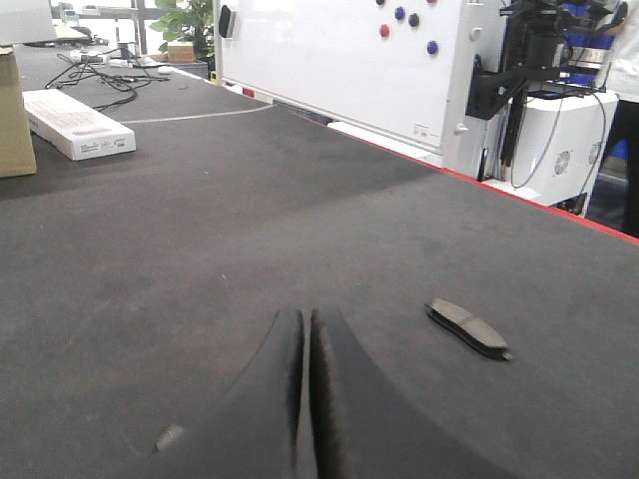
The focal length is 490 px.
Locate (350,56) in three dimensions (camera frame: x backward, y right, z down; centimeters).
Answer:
(-132.4, 11.5, -43.1)

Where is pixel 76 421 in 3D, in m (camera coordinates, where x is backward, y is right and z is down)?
(-0.431, -0.201, 0.177)

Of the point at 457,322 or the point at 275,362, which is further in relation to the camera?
the point at 457,322

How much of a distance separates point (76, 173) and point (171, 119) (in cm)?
47.6

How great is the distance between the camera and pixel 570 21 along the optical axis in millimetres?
1288

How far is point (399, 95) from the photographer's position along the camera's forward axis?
3.963 feet

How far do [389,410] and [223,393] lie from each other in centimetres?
42.8

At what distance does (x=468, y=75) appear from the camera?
1.07 meters

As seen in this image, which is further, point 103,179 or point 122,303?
point 103,179

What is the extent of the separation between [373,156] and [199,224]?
1.739 ft

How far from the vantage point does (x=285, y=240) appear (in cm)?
75.8

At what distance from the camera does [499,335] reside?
546mm

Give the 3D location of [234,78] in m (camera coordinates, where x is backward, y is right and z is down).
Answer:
(-1.867, -0.279, -0.525)

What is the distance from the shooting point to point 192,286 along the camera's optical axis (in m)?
0.63

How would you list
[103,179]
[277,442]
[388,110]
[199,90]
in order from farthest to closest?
[199,90] > [388,110] > [103,179] > [277,442]

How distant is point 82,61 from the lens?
217.3 cm

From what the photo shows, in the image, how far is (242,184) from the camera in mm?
975

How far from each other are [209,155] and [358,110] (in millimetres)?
442

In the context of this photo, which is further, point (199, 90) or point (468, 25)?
point (199, 90)

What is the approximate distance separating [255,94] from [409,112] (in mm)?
792

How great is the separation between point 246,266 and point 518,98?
133.8cm

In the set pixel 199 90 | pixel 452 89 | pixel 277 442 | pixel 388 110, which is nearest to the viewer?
pixel 277 442

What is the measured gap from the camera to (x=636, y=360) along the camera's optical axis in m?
0.48
